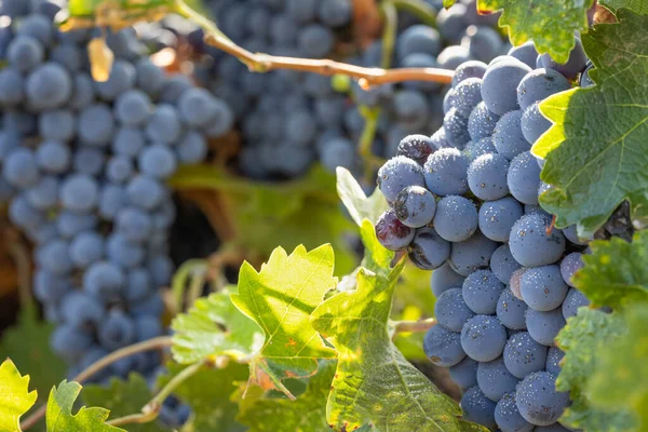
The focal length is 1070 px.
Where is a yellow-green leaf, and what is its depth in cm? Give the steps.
Location: (286, 312)
Edge pixels: (279, 389), (298, 246)
Apparent span = √((298 − 279)² + (389 − 246)²) = 144 px
Physical span ≈ 3.9 cm
Depth = focal length × physical span ÷ apparent span = 1070 × 3.9 ÷ 144 = 29.0 cm
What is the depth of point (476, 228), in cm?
27.8
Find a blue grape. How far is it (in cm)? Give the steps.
Location: (540, 399)
Edge pixels: (528, 376), (553, 422)
Apparent span = √((553 − 528)² + (422 − 376)²) = 52 px
Physical span ≈ 1.3 cm
Depth = focal length × physical span ÷ apparent span = 1070 × 1.3 ÷ 52 = 26.8 cm
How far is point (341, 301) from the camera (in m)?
0.272
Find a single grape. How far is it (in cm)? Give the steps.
Location: (536, 241)
Edge pixels: (511, 229), (562, 255)
Apparent span = √((562 − 511)² + (255 − 229)²) = 57 px
Physical span ≈ 1.4 cm
Depth = focal length × physical span ÷ apparent span = 1070 × 1.4 ÷ 57 = 26.3 cm
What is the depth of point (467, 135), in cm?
29.4
